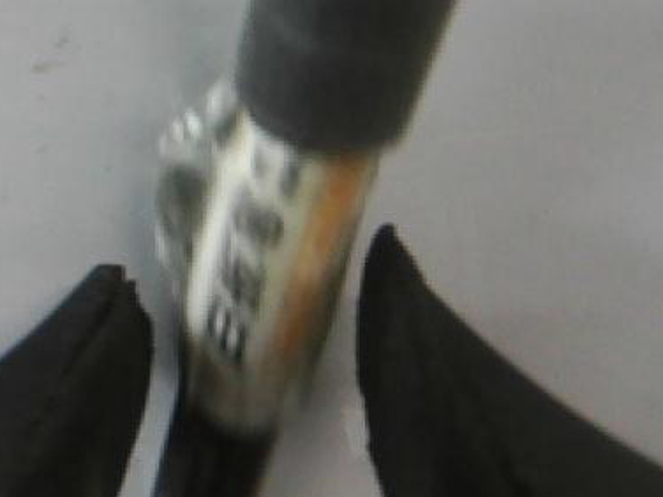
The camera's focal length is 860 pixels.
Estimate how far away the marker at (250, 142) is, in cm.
10.8
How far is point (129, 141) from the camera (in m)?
0.124
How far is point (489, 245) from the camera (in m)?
0.139
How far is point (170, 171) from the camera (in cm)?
11.3
